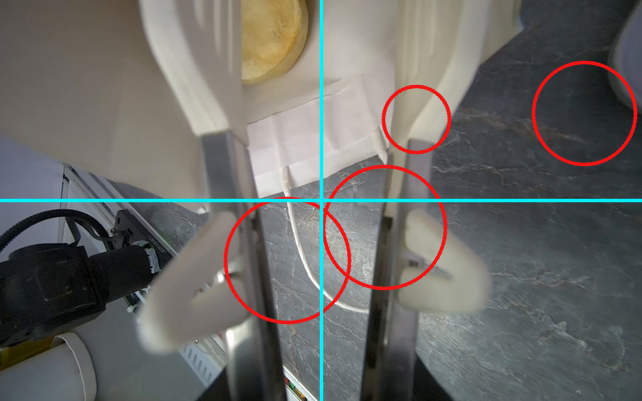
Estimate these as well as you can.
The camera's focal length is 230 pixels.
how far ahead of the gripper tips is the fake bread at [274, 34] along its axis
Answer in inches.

~3.2 inches

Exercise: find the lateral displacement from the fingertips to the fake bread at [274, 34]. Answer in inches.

left 1.0 inches

